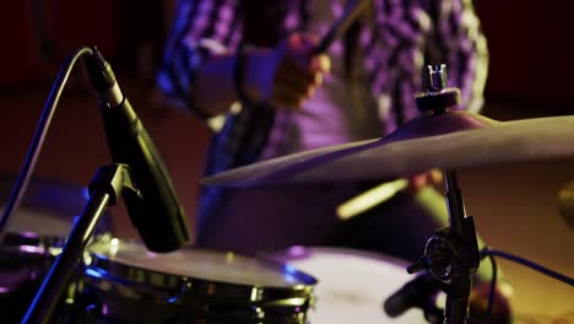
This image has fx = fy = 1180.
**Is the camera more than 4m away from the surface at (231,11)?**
nope

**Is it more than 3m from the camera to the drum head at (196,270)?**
nope

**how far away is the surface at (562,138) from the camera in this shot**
Close to 1.07m.

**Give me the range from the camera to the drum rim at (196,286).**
1.28m.

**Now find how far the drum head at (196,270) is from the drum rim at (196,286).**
About 0.12m.

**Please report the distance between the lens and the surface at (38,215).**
Around 1.73m.

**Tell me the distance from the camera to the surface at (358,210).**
1.89m or so.

